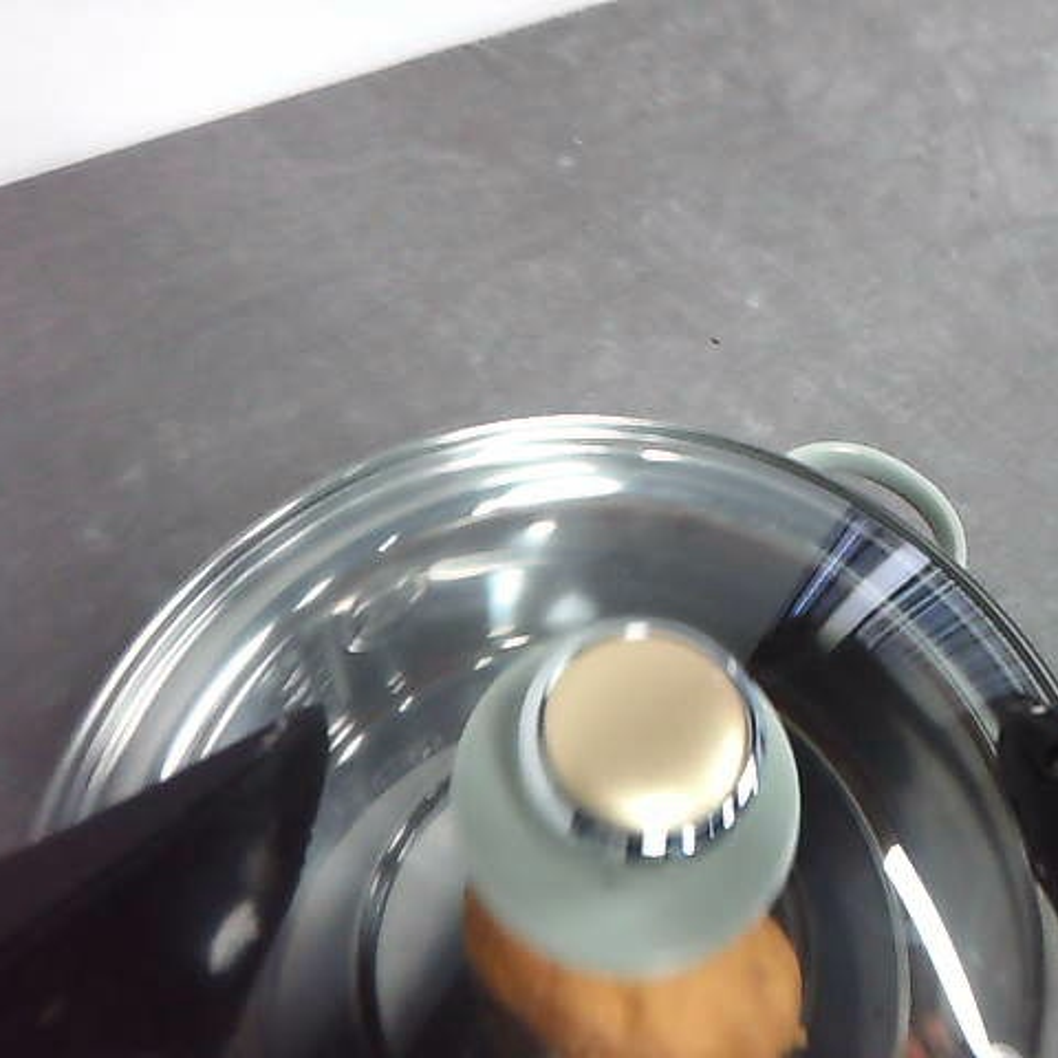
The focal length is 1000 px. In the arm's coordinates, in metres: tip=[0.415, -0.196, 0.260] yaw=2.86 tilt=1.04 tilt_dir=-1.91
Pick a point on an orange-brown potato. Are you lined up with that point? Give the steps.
Orange-brown potato: at (728, 1008)
Where the gripper would land if lowered vertically: (629, 920)
Offset right in the picture ~ 0.029 m
Offset up in the picture ~ 0.001 m
Picture right, in the arm's axes = (cos(yaw), sin(yaw)) = (cos(2.86), sin(2.86)) = (-0.961, 0.278)
Picture up, in the arm's axes = (-sin(yaw), cos(yaw)) = (-0.278, -0.961)
Move = offset right * picture right + offset up * picture up = 0.029 * (-0.961, 0.278) + 0.001 * (-0.278, -0.961) = (-0.028, 0.007) m
Goal = tip + move = (0.415, -0.196) + (-0.028, 0.007) = (0.387, -0.189) m
Distance to move = sqrt((-0.028)**2 + 0.007**2) = 0.029 m
Lined up (within 0.02 m)? 0.029 >= 0.02, so no
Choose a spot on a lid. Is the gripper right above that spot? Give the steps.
Lid: at (435, 571)
Where the gripper would land if lowered vertically: (629, 920)
Offset right in the picture ~ -0.054 m
Offset up in the picture ~ 0.103 m
Picture right, in the arm's axes = (cos(yaw), sin(yaw)) = (cos(2.86), sin(2.86)) = (-0.961, 0.278)
Picture up, in the arm's axes = (-sin(yaw), cos(yaw)) = (-0.278, -0.961)
Move = offset right * picture right + offset up * picture up = -0.054 * (-0.961, 0.278) + 0.103 * (-0.278, -0.961) = (0.023, -0.114) m
Goal = tip + move = (0.415, -0.196) + (0.023, -0.114) = (0.438, -0.310) m
Distance to move = sqrt(0.023**2 + (-0.114)**2) = 0.116 m
Lined up (within 0.02 m)? 0.116 >= 0.02, so no
